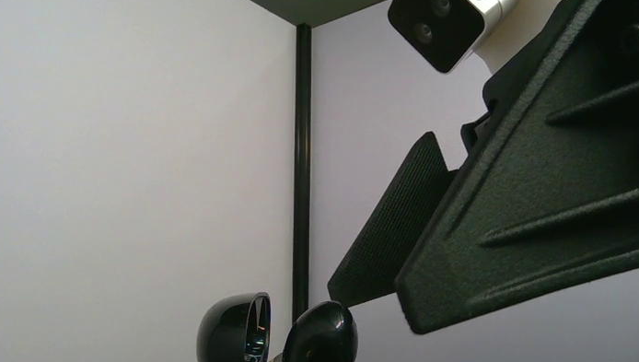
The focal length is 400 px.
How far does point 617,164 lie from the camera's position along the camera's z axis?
0.095 metres

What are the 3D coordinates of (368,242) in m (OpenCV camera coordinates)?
(0.021, 0.027, 0.175)

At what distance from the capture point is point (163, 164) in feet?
2.340

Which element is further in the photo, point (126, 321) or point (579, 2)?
point (126, 321)

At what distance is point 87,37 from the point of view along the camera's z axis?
62.5 cm

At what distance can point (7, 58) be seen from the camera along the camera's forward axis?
21.29 inches

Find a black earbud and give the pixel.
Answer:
(320, 338)

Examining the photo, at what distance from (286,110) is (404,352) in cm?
59.5

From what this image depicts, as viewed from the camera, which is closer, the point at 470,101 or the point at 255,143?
the point at 470,101

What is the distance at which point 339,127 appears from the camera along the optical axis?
3.091 ft

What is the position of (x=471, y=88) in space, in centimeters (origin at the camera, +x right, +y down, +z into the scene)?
(28.2, -17.1, 75.3)

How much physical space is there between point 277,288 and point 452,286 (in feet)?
2.831

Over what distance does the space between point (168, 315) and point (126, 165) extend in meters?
0.274

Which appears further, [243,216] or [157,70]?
[243,216]

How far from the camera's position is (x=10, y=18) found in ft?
1.793

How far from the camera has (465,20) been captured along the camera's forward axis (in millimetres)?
159

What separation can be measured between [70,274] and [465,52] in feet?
2.064

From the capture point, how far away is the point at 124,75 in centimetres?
66.8
